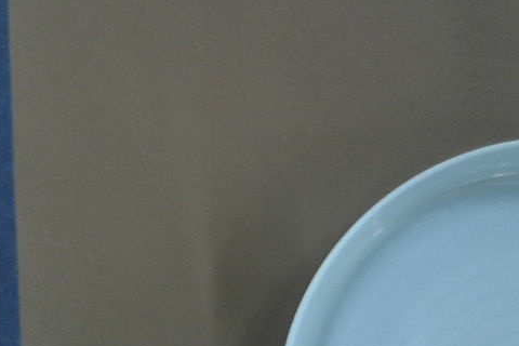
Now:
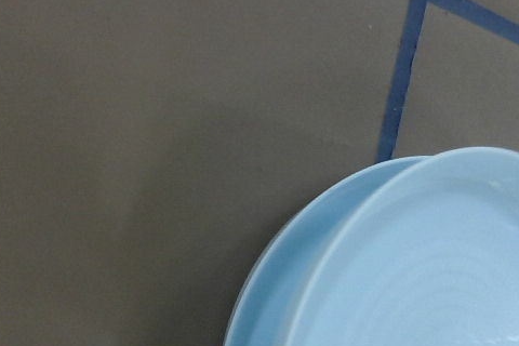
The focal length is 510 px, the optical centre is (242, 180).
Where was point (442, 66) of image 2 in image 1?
out of view
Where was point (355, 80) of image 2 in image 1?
out of view
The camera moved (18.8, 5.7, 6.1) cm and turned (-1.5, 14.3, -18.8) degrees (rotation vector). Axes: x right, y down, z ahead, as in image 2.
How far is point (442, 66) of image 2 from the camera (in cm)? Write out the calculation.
Same point in image 1: out of view, so can't triangulate
Estimated depth ≈ 24.0 cm
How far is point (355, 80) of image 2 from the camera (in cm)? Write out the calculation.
Same point in image 1: out of view, so can't triangulate
Estimated depth ≈ 22.2 cm
